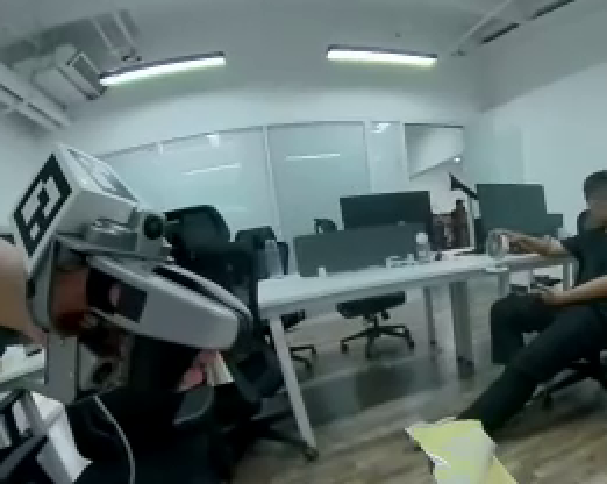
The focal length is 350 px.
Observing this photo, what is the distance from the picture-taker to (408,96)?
4470mm

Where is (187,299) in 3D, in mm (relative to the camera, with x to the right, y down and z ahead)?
(-68, 30, 220)

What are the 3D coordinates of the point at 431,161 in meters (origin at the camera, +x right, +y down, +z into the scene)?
(1.581, -1.120, 4.625)

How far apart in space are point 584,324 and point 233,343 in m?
1.446

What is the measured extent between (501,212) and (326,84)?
2980 millimetres

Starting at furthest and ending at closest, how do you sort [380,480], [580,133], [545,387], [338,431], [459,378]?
[580,133]
[459,378]
[338,431]
[545,387]
[380,480]

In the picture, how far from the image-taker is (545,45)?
3291 millimetres

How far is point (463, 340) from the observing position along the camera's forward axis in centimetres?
224.1

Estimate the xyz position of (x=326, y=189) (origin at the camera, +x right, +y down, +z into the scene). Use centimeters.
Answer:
(25.5, -61.0, 441.8)

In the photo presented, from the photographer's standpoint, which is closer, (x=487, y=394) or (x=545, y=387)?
(x=487, y=394)

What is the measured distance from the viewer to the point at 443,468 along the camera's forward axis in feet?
0.328

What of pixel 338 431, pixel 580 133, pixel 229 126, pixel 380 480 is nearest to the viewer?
pixel 380 480

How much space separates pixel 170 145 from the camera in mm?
4282

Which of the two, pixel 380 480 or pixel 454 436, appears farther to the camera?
pixel 380 480

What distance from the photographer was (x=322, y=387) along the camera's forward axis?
7.589 ft

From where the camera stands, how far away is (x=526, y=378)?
1.141 m

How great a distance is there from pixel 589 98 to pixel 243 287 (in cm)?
347.7

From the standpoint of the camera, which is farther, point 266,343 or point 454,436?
point 266,343

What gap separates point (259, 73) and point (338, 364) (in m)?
3.331

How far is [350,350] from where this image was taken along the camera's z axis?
2982mm

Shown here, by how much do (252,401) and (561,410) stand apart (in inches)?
56.97

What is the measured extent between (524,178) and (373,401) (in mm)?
3309

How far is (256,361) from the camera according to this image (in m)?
1.506
